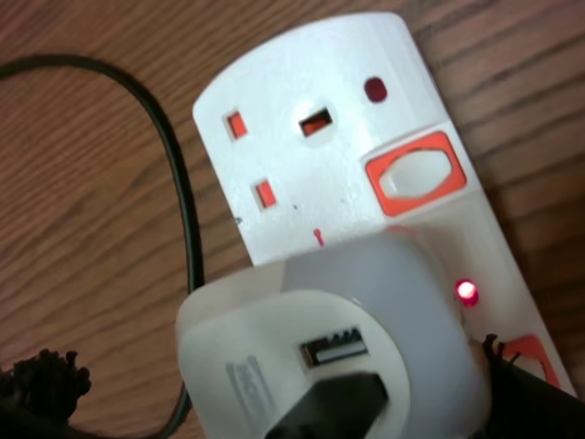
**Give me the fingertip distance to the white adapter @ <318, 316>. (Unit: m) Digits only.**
0.025

